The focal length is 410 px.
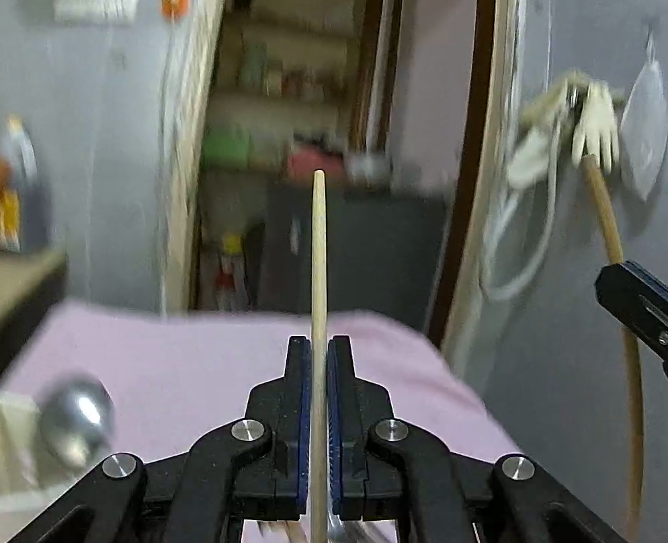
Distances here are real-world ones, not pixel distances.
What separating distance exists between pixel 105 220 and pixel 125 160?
12.3cm

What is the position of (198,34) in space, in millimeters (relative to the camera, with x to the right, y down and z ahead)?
(-255, -449, 661)

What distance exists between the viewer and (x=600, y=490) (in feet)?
2.17

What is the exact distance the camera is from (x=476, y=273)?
1012mm

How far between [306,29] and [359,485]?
2.23 meters

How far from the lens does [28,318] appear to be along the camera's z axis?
69.1 centimetres

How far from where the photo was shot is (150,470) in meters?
0.07

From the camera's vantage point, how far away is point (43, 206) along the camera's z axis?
629 millimetres

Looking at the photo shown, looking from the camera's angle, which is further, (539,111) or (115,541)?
(539,111)

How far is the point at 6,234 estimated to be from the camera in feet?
1.83

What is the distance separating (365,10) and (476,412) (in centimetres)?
212.6

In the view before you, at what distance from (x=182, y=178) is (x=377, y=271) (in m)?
0.75

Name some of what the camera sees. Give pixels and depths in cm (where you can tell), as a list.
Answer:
- open doorway (332, 127): 211.4 cm
- pink cloth (177, 369): 39.9 cm
- pale chopstick (318, 261)
- metal spoon (76, 423): 12.9 cm

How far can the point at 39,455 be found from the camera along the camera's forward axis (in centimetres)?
12.7

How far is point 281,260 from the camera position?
1.42 metres

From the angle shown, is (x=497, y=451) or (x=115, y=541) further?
(x=497, y=451)

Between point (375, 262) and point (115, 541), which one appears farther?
point (375, 262)

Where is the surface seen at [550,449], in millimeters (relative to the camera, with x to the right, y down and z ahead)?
(526, 439, 836)
